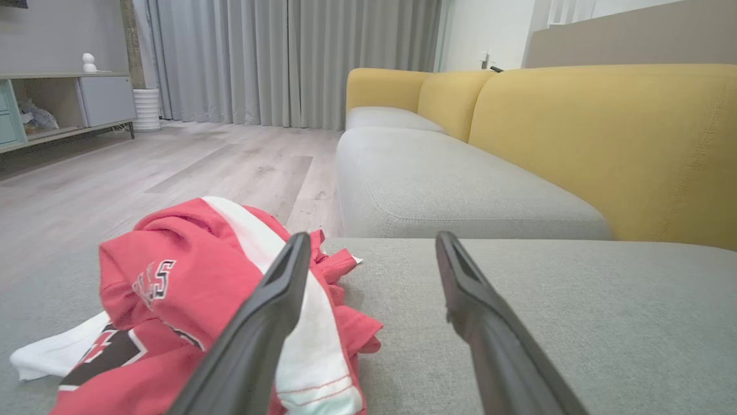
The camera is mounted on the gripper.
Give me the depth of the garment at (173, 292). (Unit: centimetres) Approximately 14 cm.
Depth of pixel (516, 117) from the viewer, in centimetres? Approximately 119 cm.
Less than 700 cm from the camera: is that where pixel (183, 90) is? Yep.
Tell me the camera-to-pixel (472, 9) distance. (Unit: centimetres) Approximately 243 cm.
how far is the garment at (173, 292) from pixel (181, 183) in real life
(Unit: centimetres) Approximately 171 cm.
